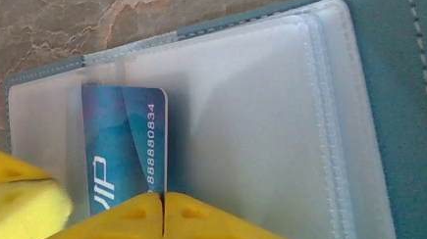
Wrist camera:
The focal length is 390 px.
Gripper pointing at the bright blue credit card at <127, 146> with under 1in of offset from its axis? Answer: Yes.
